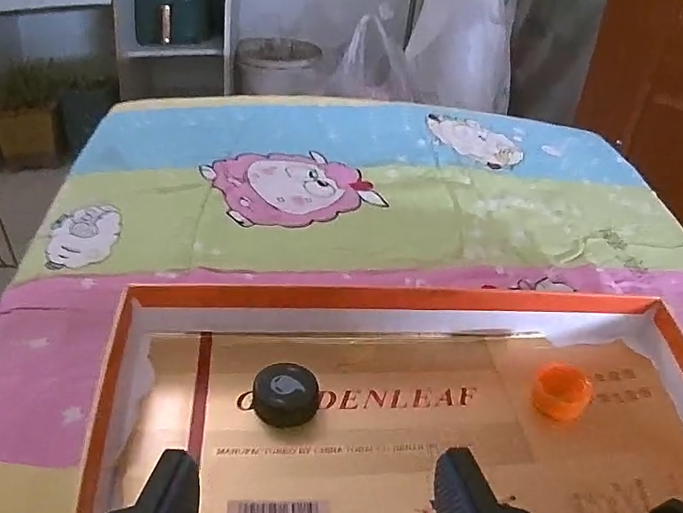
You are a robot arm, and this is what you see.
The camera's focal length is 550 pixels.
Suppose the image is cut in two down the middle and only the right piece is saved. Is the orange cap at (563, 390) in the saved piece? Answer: yes
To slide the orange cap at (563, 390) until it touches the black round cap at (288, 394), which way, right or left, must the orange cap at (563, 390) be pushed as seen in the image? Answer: left
